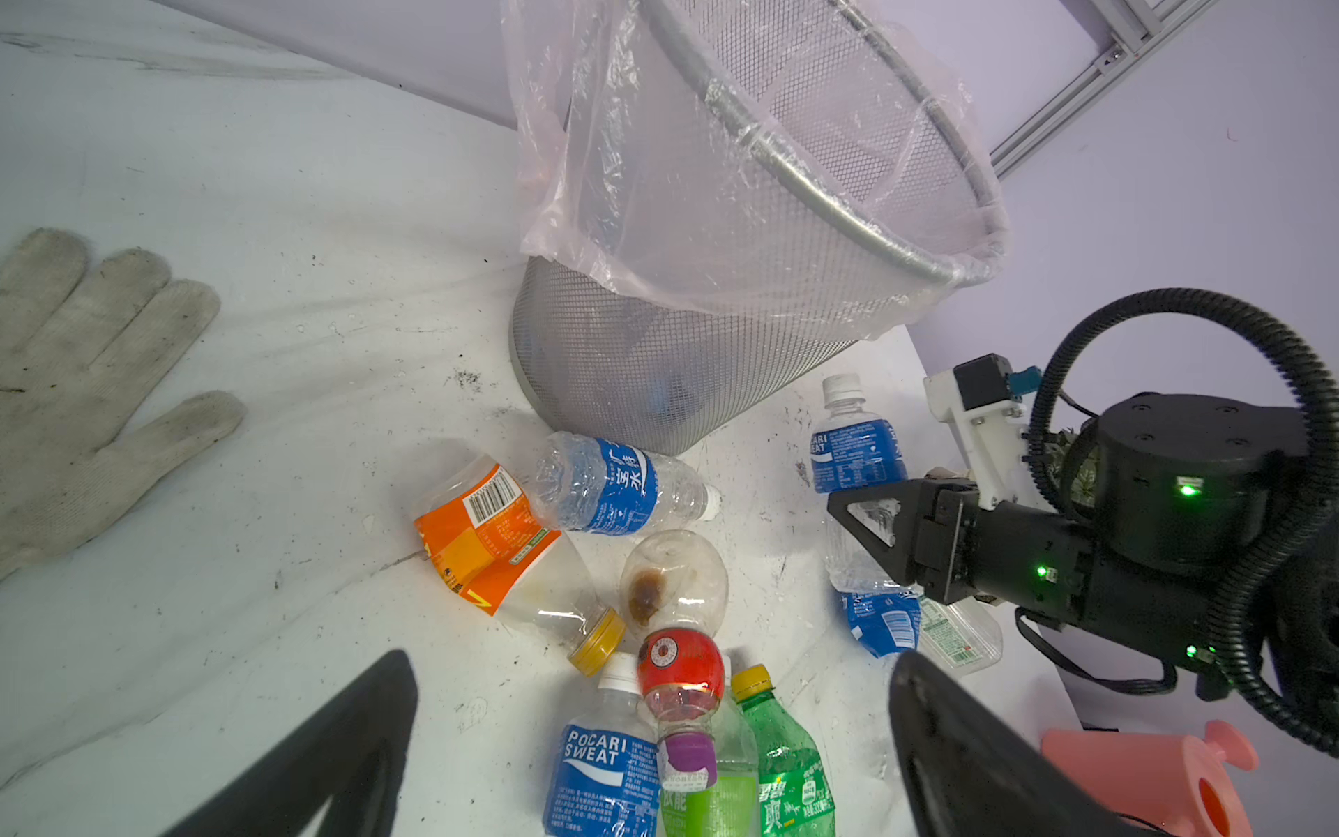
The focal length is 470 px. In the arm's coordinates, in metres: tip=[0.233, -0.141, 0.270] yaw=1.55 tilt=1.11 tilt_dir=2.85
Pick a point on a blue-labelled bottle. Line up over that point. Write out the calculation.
Blue-labelled bottle: at (855, 452)
Spot straight below the gripper: (451, 719)
Offset right in the image ≈ 0.232 m
Offset up in the image ≈ 0.158 m
Image right, in the arm's axes = (cos(yaw), sin(yaw)) = (cos(1.55), sin(1.55)) = (0.021, 1.000)
Image up, in the arm's axes = (-sin(yaw), cos(yaw)) = (-1.000, 0.021)
Move = offset right × image right + offset up × image up = 0.232 × (0.021, 1.000) + 0.158 × (-1.000, 0.021) = (-0.153, 0.235) m
Target = tip + move = (0.233, -0.141) + (-0.153, 0.235) = (0.080, 0.094) m
Length of the move = √((-0.153)² + 0.235²) = 0.280 m
Lined up already (within 0.02 m)? 0.280 ≥ 0.02, so no
